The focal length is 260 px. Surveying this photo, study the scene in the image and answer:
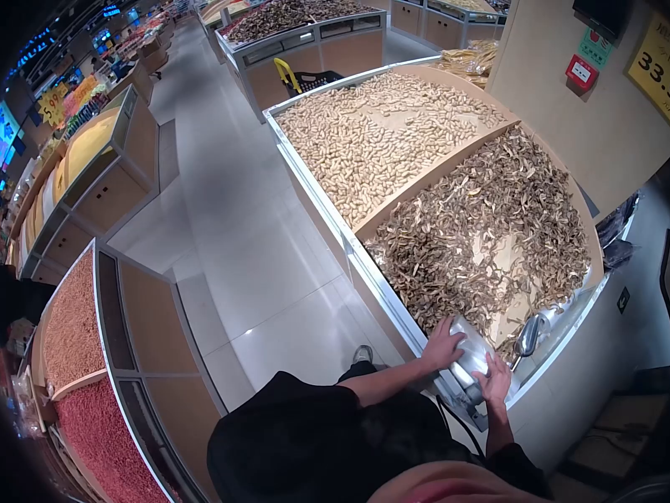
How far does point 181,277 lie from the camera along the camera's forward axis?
1.791 meters

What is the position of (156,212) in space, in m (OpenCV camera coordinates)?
(-1.827, -0.370, 2.118)

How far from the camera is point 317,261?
1.707m

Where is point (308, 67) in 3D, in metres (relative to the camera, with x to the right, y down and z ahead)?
(-0.304, -1.773, 2.007)

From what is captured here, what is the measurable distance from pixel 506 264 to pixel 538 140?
0.492m

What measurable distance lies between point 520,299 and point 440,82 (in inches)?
38.52

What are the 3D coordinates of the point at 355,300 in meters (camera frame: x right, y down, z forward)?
(0.122, 0.299, 1.555)

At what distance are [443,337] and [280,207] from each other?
1.654 m

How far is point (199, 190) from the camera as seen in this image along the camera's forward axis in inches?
86.30

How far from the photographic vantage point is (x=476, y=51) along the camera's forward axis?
1.107 metres

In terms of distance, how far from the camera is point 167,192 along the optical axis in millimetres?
2217

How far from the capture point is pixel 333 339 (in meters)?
1.470

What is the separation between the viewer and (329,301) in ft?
5.147

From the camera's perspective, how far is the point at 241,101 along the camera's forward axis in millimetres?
2819

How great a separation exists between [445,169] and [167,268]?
6.982ft

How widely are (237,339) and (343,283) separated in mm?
808

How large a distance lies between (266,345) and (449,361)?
4.065 feet

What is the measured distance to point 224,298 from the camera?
1.688m
